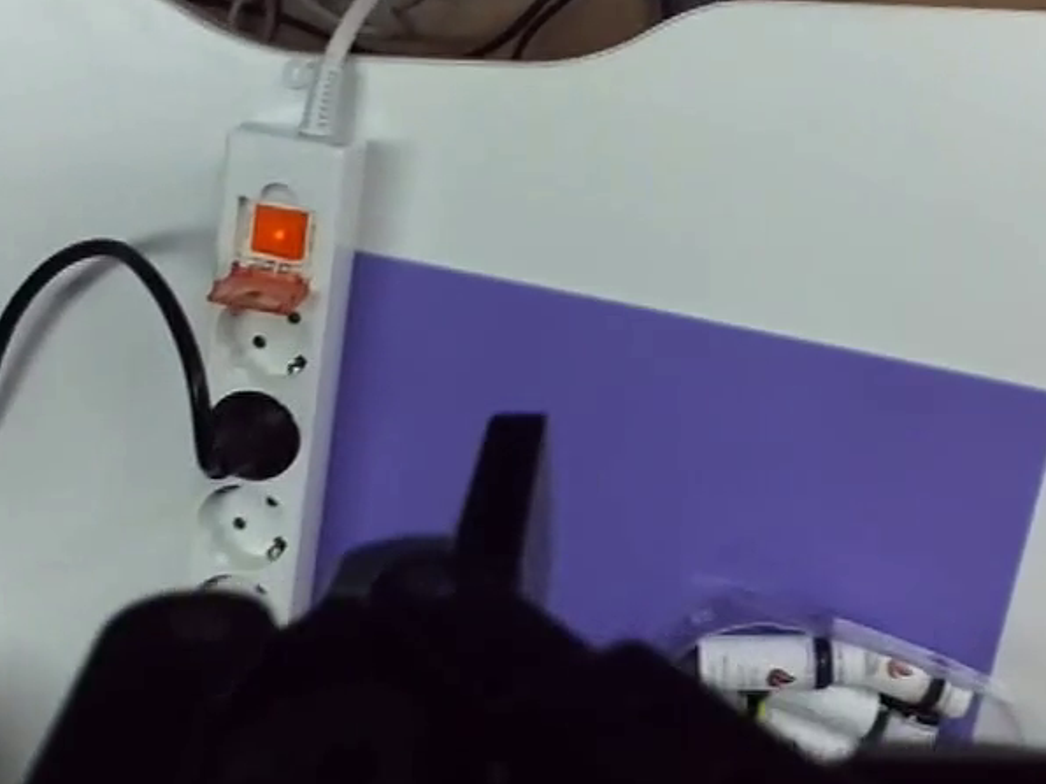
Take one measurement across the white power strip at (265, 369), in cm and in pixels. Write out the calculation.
True size: about 5.3 cm
Edge pixels: (208, 363), (337, 378)
Apparent size = sqrt((337 - 208)^2 + (378 - 363)^2) = 130 px
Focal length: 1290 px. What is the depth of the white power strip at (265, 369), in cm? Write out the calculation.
Distance = focal length * true size / apparent size = 1290 * 5.3 / 130 = 52.6 cm
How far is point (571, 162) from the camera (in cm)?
55.2
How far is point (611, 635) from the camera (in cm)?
59.7
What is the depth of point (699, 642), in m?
0.588
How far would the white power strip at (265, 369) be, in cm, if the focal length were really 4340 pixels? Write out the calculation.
Distance = focal length * true size / apparent size = 4340 * 5.3 / 130 = 176.9 cm
